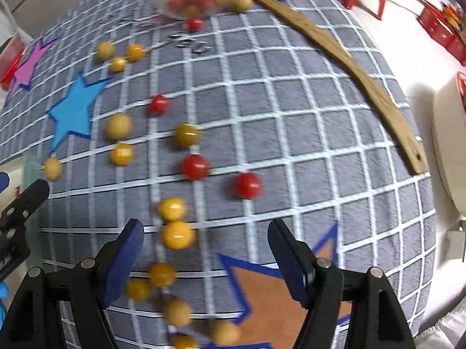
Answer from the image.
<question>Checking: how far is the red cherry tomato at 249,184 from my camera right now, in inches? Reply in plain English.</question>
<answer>The estimated depth of the red cherry tomato at 249,184 from the camera is 6 in.</answer>
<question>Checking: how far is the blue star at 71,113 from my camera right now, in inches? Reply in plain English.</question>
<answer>The estimated depth of the blue star at 71,113 from the camera is 9 in.</answer>
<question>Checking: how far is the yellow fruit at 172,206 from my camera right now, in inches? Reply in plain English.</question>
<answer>The estimated depth of the yellow fruit at 172,206 from the camera is 6 in.</answer>
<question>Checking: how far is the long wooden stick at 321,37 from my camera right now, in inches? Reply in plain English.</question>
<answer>The estimated depth of the long wooden stick at 321,37 from the camera is 7 in.</answer>
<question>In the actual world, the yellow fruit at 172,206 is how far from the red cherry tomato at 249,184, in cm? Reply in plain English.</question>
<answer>The distance from the yellow fruit at 172,206 to the red cherry tomato at 249,184 is 6 cm.</answer>
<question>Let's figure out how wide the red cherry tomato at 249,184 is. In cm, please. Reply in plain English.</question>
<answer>The red cherry tomato at 249,184 has a width of 2 cm.</answer>
